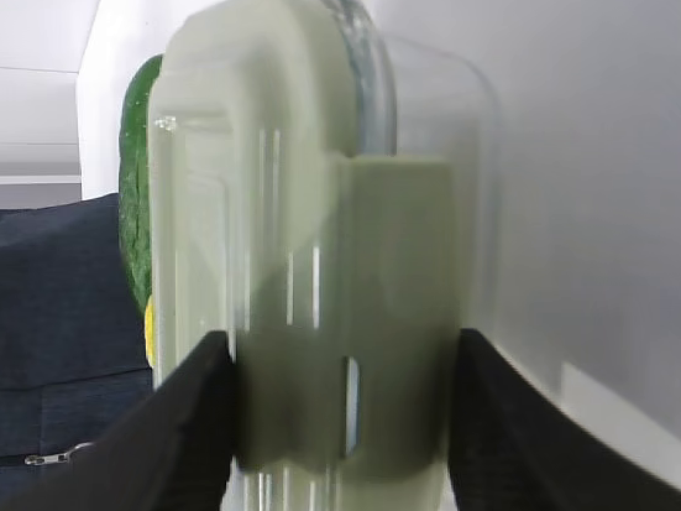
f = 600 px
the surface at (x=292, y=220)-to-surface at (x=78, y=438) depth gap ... 30.2 centimeters.
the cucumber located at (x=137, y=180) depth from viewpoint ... 33.7 centimeters.
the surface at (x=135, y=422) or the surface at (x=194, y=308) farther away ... The surface at (x=194, y=308).
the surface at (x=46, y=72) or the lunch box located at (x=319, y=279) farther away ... The surface at (x=46, y=72).
